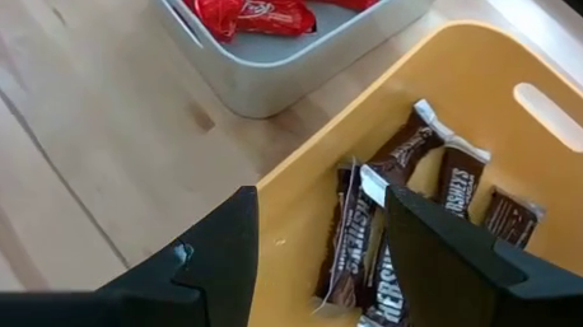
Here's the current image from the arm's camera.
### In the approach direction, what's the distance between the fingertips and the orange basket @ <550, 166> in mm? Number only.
110

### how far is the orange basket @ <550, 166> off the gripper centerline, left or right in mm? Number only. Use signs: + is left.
-130

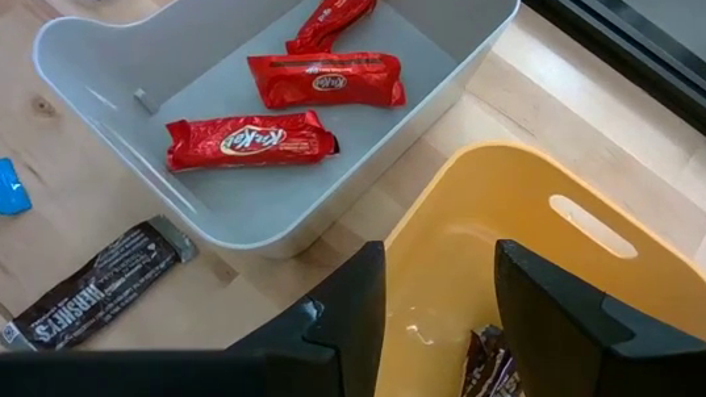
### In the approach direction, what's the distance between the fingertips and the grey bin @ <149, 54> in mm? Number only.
137

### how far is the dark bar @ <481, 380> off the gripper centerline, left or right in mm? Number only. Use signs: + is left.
-24

